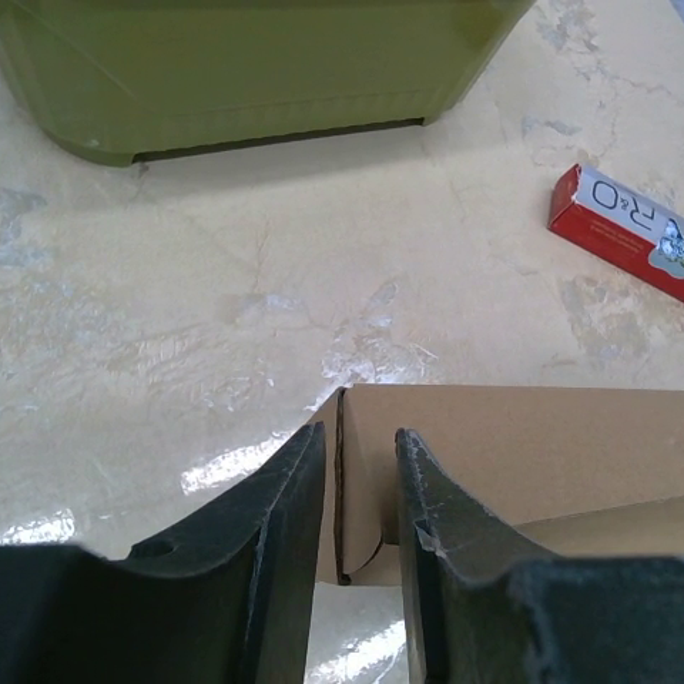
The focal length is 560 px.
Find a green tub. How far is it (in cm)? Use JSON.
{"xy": [121, 79], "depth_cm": 29.1}
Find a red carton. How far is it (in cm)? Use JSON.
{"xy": [600, 214], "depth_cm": 45.3}
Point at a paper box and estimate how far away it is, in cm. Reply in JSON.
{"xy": [597, 470], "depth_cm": 17.5}
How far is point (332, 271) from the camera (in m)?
0.399
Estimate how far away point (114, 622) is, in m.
0.042
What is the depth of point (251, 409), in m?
0.348
